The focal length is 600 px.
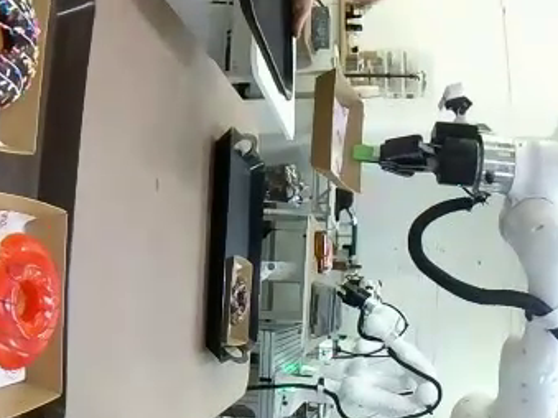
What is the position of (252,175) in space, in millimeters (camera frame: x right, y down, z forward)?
(-53, -69, 1213)

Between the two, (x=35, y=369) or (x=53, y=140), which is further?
(x=53, y=140)

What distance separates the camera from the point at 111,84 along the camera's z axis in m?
0.588

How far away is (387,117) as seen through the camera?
460.5cm

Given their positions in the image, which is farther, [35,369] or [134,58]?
[134,58]

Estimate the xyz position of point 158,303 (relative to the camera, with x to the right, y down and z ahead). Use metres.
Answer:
(-0.149, 0.116, 0.722)

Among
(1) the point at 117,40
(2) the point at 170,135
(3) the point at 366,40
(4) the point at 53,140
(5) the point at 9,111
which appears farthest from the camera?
(3) the point at 366,40

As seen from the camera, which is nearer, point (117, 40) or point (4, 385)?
point (4, 385)

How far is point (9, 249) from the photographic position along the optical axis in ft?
1.194

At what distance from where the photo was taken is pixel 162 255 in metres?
0.740

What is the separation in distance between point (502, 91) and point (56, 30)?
14.432 ft

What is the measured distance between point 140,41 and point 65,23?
190mm

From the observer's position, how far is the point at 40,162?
1.493ft

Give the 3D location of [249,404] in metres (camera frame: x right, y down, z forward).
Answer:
(-0.126, 0.835, 2.464)

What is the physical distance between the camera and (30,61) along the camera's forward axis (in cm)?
36.2

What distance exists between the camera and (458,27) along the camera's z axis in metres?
4.401

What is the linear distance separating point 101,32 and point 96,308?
275 millimetres

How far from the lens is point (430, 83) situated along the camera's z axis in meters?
4.470

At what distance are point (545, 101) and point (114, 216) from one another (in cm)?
435.3

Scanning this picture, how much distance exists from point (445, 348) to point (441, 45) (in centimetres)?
241.4

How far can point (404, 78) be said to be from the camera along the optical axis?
14.982ft

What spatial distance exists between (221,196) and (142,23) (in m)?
0.370

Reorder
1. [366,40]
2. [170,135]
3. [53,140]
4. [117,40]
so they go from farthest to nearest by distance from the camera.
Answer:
[366,40]
[170,135]
[117,40]
[53,140]
